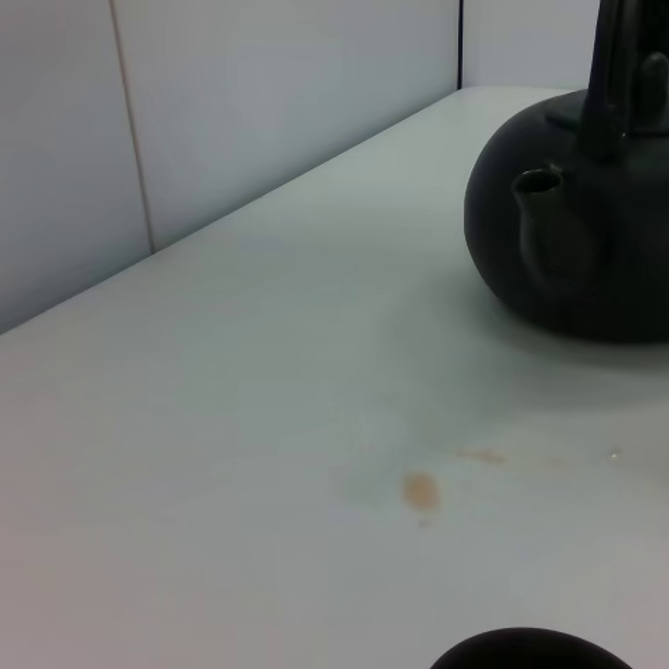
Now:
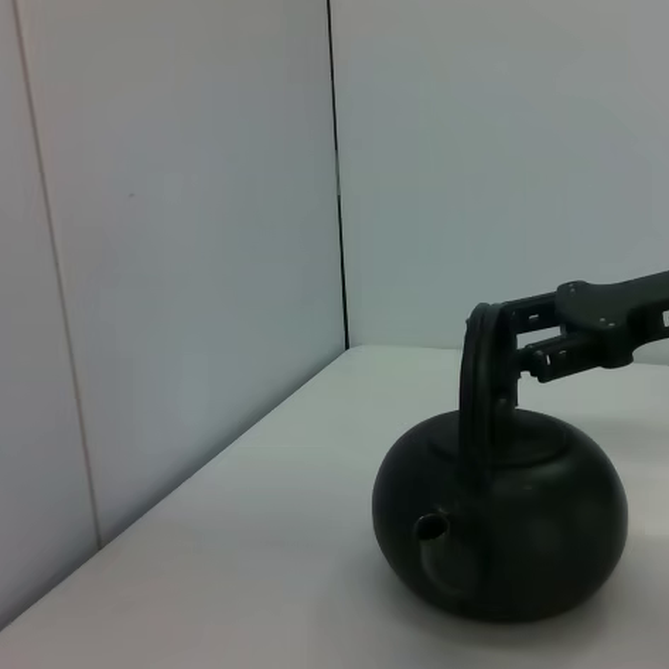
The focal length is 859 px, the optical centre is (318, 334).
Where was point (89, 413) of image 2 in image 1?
[138, 91]
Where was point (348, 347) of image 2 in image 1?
[461, 87]
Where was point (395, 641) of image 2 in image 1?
[479, 353]
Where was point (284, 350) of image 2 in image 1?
[383, 74]
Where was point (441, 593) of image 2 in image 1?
[543, 297]
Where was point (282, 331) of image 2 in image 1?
[381, 49]
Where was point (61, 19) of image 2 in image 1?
out of view
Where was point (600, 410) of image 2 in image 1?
out of view
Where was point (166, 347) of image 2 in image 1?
[235, 31]
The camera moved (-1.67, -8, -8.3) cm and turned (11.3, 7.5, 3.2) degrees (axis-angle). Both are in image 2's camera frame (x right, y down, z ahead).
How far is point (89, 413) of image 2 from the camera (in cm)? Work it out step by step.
In image 1: (138, 91)
Lens distortion: small
Without the rotation = (138, 91) rotated by (-11.3, -7.5, -3.2) degrees = (16, 274)
Shift in y = 274 - 413 = -139 px
Pixels from centre = 274 - 334 = -60 px
Depth = (focal length * move down - pixels from centre * move ahead) / shift = (859 * (-8) - (-60) * (-8.3)) / (-139) = (-6872 - 498) / (-139) = -7370 / (-139) = 53.0 cm
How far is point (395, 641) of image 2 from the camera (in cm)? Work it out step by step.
In image 1: (479, 353)
Lens distortion: small
Without the rotation = (479, 353) rotated by (-11.3, -7.5, -3.2) degrees = (372, 518)
Shift in y = 518 - 641 = -123 px
Pixels from centre = 518 - 334 = 184 px
Depth = (focal length * move down - pixels from centre * move ahead) / shift = (859 * (-8) - 184 * (-8.3)) / (-123) = (-6872 - (-1527.2)) / (-123) = -5344.8 / (-123) = 43.5 cm
